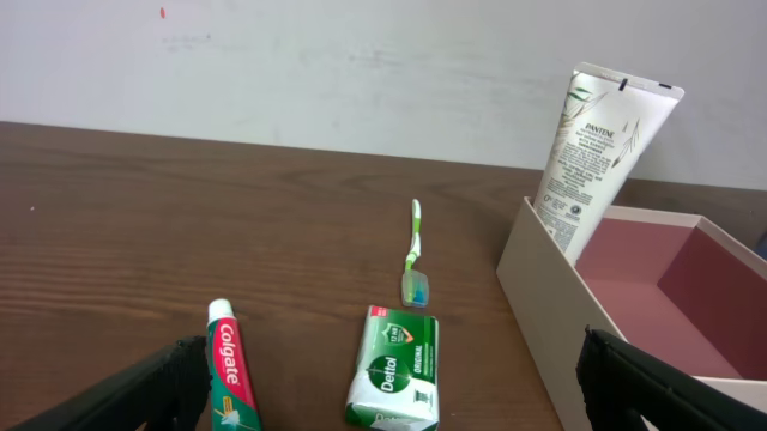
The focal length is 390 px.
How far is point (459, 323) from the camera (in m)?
0.34
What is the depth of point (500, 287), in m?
0.39
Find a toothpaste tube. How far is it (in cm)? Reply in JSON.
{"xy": [233, 400], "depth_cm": 23.4}
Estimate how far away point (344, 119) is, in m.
0.59
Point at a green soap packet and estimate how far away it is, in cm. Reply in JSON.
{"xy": [392, 402], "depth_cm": 23.7}
